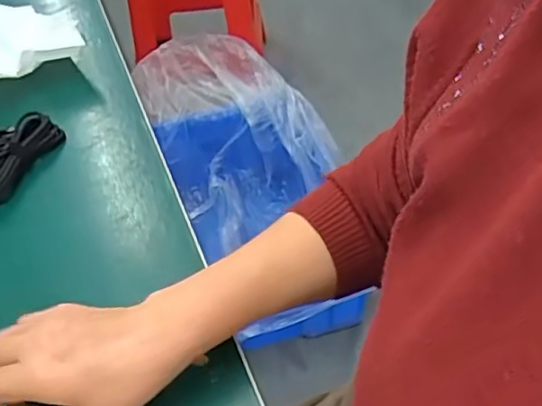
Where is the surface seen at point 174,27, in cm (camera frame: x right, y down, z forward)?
(-35.4, -63.8, 228.5)

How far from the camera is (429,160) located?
0.275 m

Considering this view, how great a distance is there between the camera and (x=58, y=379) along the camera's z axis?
1.172 ft

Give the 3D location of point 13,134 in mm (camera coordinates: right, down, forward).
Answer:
(-251, -67, 600)

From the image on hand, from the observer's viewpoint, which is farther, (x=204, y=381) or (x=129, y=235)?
(x=129, y=235)

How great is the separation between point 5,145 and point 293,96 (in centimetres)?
98.3

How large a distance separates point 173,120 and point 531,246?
1340mm

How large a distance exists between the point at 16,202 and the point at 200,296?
0.260 meters

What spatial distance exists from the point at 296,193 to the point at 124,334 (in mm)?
1247

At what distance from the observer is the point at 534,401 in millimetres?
213

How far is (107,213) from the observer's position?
21.92 inches

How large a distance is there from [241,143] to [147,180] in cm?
102.1

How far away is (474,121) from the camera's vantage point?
0.262m

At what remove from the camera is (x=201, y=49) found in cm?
159.9

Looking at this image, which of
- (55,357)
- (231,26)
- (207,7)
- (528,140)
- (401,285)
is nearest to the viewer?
(528,140)

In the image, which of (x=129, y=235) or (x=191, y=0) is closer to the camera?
(x=129, y=235)

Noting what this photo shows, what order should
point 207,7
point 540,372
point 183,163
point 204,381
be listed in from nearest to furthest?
point 540,372
point 204,381
point 183,163
point 207,7

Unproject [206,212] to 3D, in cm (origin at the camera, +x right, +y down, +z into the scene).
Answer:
(-16.5, 2.6, 157.9)

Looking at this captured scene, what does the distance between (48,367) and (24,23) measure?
53.1 centimetres

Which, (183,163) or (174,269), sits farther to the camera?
(183,163)

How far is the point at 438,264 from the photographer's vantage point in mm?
262

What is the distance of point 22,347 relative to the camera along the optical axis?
370 mm

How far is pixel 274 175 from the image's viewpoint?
63.75 inches
